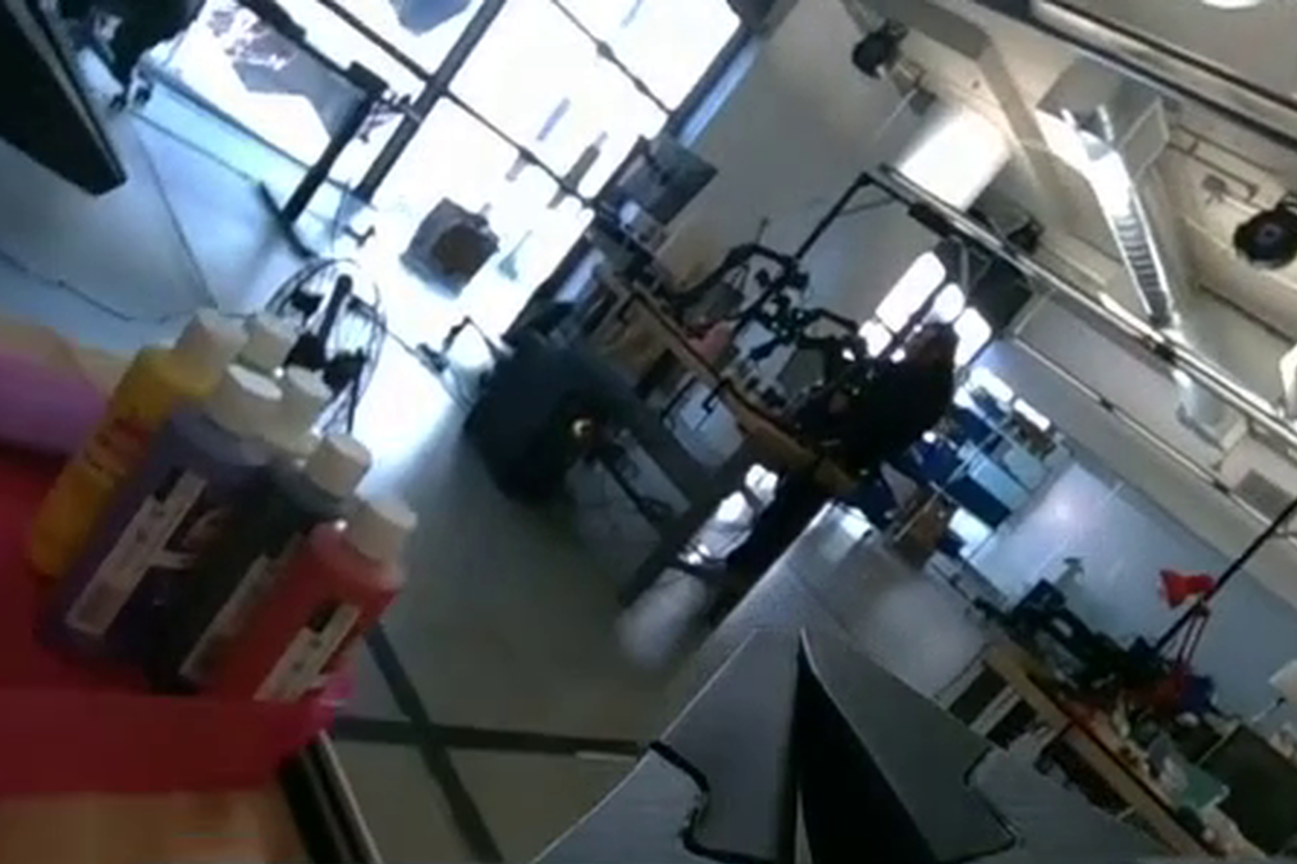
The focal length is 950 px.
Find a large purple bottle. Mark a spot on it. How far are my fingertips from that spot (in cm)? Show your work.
Where the fingertips would meet: at (816, 675), depth ≈ 10.9 cm
Large purple bottle: at (164, 522), depth ≈ 44.4 cm
Ahead = object depth − fingertip depth = 44.4 − 10.9 = 33.5 cm
Right of the fingertips ≈ -27.5 cm
Down from the fingertips ≈ -1.4 cm
Total distance = √(ahead² + right² + down²) = √(33.5² + (-27.5)² + (-1.4)²) = 43.4 cm
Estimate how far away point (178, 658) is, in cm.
47.3
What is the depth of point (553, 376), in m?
3.594
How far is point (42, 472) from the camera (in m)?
0.554
